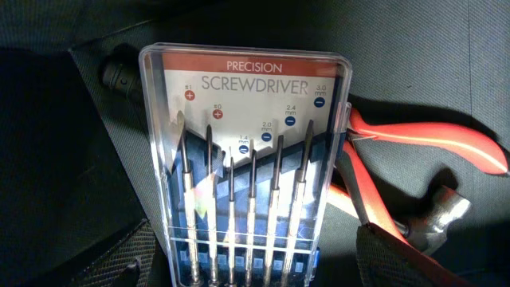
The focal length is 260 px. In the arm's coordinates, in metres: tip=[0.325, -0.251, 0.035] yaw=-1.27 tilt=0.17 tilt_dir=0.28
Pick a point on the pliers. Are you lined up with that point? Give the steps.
Pliers: pixel (450, 136)
Where the gripper would land: (254, 201)
Error right in the image ≈ 0.087 m
Error up in the image ≈ 0.032 m
Image right, in the arm's axes = (cos(yaw), sin(yaw)) = (cos(-1.27), sin(-1.27)) = (0.296, -0.955)
Image up, in the arm's axes = (-sin(yaw), cos(yaw)) = (0.955, 0.296)
Move = error right · image right + error up · image up = 0.087 · (0.296, -0.955) + 0.032 · (0.955, 0.296) = (0.056, -0.074) m
Goal = tip + move = (0.325, -0.251) + (0.056, -0.074) = (0.381, -0.325) m
Length of the move = √(0.056² + (-0.074)²) = 0.093 m
Lined up (within 0.02 m)? 0.093 ≥ 0.02, so no
